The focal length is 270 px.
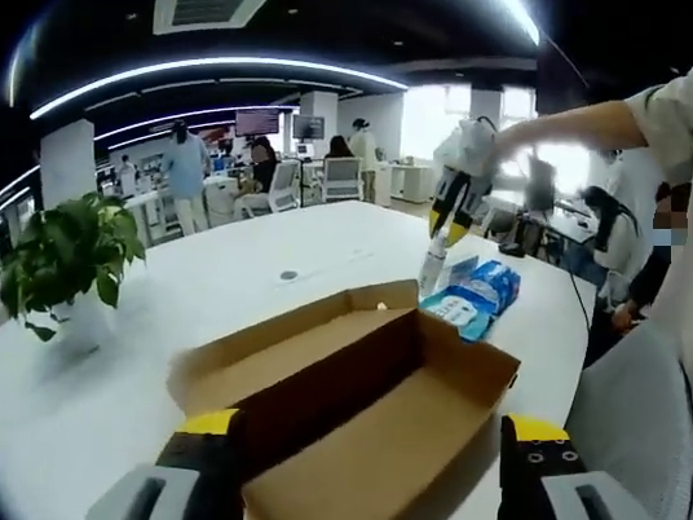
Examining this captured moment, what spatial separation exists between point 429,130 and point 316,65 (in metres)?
2.444

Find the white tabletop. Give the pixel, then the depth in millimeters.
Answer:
(206, 290), 562 millimeters

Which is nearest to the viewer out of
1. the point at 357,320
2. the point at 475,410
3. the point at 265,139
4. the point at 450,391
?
the point at 475,410

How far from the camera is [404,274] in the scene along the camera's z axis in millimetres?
625

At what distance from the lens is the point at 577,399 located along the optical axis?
269 mm

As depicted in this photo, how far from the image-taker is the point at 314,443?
9.74 inches

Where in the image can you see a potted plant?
(70, 258)

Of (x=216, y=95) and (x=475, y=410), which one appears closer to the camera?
(x=475, y=410)

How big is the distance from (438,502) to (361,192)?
10.708 feet

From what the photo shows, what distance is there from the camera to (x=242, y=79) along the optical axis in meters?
4.048

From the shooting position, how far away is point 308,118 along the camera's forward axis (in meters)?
3.456

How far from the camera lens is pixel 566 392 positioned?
0.892 feet

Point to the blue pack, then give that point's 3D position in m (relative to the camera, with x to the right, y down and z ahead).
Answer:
[475, 296], at (0.243, 0.067, 0.472)

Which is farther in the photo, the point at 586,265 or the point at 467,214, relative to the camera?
the point at 586,265

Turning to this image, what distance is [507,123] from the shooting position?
3611 mm

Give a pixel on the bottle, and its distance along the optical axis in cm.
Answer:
(432, 264), 44.1 cm

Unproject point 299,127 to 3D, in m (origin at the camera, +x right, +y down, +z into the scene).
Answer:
(-0.679, -1.835, 3.412)

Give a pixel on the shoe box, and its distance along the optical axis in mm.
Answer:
(374, 419), 277 mm

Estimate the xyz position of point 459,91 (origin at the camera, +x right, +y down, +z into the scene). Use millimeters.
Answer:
(1971, -3220, 4042)

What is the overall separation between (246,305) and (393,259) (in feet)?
1.286

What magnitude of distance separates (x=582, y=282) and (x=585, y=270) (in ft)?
3.322

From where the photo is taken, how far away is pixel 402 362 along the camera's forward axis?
34.1 cm
